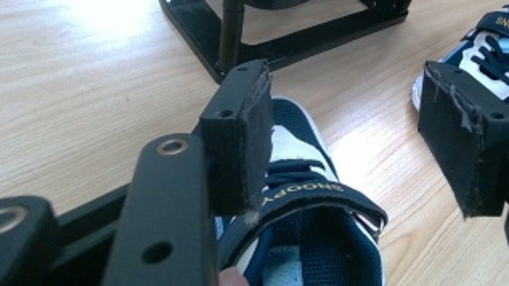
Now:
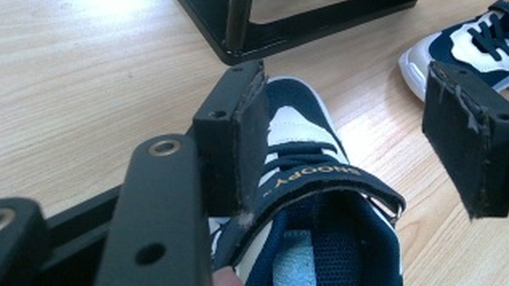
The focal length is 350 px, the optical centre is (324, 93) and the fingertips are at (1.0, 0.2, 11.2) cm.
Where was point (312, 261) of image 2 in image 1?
[300, 275]
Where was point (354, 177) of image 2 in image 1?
[337, 194]
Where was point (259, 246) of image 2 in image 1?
[245, 262]
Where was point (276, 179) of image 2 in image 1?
[264, 197]
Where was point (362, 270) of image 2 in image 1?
[348, 284]
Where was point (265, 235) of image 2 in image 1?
[251, 252]
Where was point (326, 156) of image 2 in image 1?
[314, 173]
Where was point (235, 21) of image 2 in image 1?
[227, 44]
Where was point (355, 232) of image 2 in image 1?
[341, 246]
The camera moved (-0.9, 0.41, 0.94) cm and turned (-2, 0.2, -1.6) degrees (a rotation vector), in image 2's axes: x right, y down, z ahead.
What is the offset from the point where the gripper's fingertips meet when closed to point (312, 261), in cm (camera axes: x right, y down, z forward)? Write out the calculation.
Match in image 1: (300, 275)
Lens distortion: small
With the camera's turn undone = (300, 275) rotated by (2, -0.2, 1.6) degrees = (294, 259)
Shift in x = 294 - 312 = -18 px
Pixels from centre = 294 - 324 = -30 px
Depth = (focal length * move right - pixels from centre * move ahead) / shift = (350 * (-0.9) - (-30) * 0.94) / (-18) = (-315 - (-28.2)) / (-18) = -286.8 / (-18) = 15.9 cm
Right of the camera = (x - centre x) * depth / focal length = (312 - 324) * 15.9 / 350 = -0.5 cm
Down from the camera = (y - centre y) * depth / focal length = (261 - 93) * 15.9 / 350 = 7.6 cm
Offset = (right, down, depth) - fingertips = (-0.5, 7.6, 15.9) - (1.0, 0.2, 11.2) = (-1.5, 7.4, 4.7) cm
Between the fingers? no
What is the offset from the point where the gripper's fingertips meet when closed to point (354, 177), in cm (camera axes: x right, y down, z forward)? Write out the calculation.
Match in image 1: (337, 194)
Lens distortion: small
With the camera's turn undone = (337, 194) rotated by (2, -0.2, 1.6) degrees = (333, 181)
Shift in x = 333 - 354 = -21 px
Pixels from centre = 333 - 324 = 9 px
Depth = (focal length * move right - pixels from centre * move ahead) / shift = (350 * (-0.9) - 9 * 0.94) / (-21) = (-315 - 8.46) / (-21) = -323.46 / (-21) = 15.4 cm
Right of the camera = (x - centre x) * depth / focal length = (354 - 324) * 15.4 / 350 = 1.3 cm
Down from the camera = (y - centre y) * depth / focal length = (177 - 93) * 15.4 / 350 = 3.7 cm
Offset = (right, down, depth) - fingertips = (1.3, 3.7, 15.4) - (1.0, 0.2, 11.2) = (0.3, 3.5, 4.2) cm
Between the fingers? no
